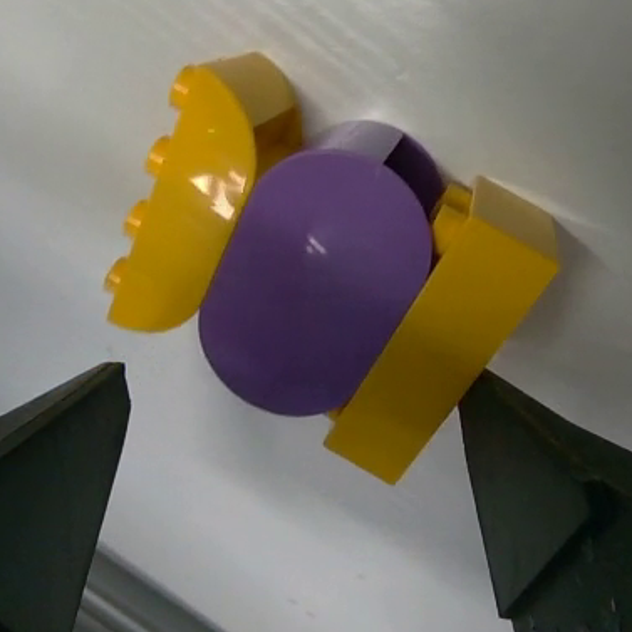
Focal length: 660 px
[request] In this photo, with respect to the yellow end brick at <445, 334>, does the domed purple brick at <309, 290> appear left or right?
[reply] left
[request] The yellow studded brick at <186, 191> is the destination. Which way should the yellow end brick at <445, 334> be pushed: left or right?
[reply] left
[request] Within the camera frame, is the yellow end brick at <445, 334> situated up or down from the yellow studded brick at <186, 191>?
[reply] down
